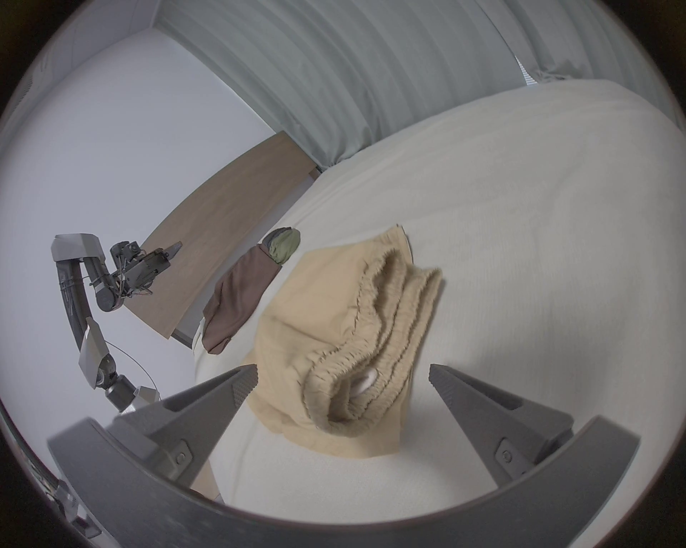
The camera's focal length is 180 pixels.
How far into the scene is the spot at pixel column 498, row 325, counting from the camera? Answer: I'd estimate 10.6 cm.
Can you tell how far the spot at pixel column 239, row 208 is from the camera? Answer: Looks like 96.0 cm.
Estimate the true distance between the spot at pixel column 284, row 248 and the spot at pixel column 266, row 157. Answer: The distance is about 97.9 cm.
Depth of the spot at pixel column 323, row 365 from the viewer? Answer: Roughly 12.2 cm.
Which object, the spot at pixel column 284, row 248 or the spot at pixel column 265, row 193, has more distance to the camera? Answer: It's the spot at pixel column 265, row 193.
